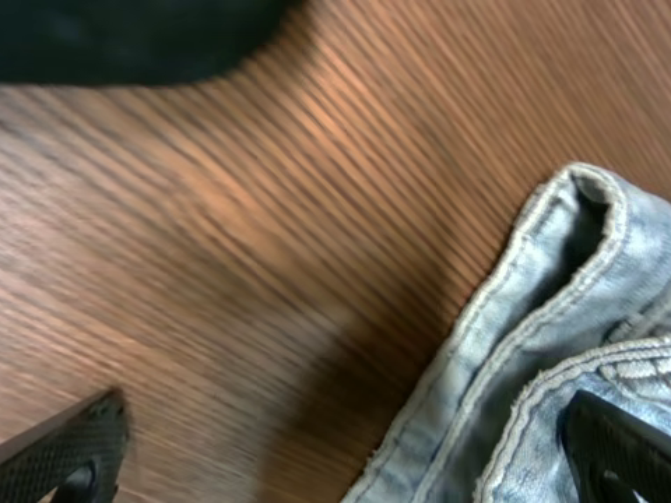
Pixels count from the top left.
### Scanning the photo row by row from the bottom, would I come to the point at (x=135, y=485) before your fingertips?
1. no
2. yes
2

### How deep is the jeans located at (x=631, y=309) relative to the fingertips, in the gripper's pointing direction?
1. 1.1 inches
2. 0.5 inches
1

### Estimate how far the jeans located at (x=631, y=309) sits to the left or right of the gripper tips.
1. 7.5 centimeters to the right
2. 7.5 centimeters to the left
1

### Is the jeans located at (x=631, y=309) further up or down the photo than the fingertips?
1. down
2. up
2

